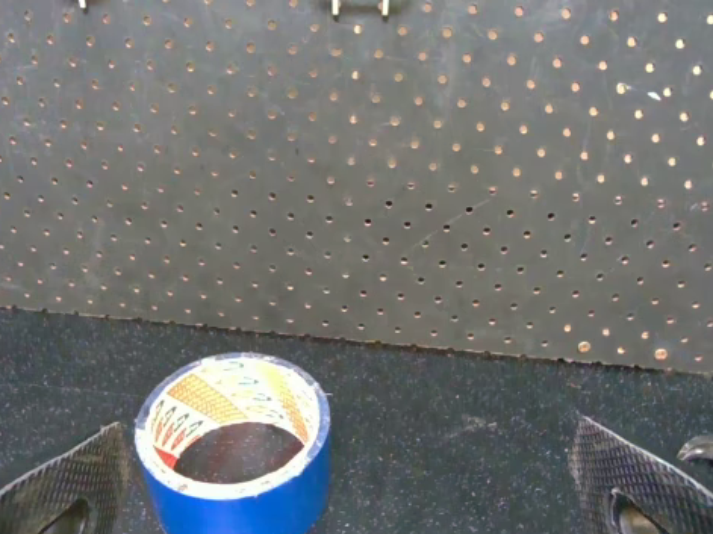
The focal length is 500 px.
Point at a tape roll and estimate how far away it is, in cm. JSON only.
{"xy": [233, 391], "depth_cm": 27.9}
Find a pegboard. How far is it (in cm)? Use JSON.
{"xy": [485, 176], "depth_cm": 30.3}
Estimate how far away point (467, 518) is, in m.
0.24
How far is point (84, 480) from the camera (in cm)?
8.1
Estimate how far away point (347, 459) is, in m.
0.27
